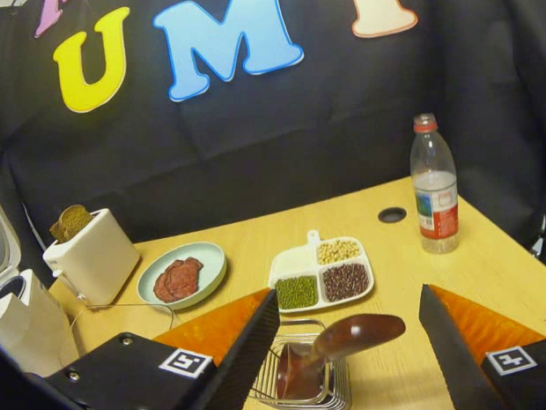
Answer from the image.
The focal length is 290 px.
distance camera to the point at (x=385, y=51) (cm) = 53.1
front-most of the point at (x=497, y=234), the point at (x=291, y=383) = point at (x=291, y=383)
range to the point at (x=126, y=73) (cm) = 64.1
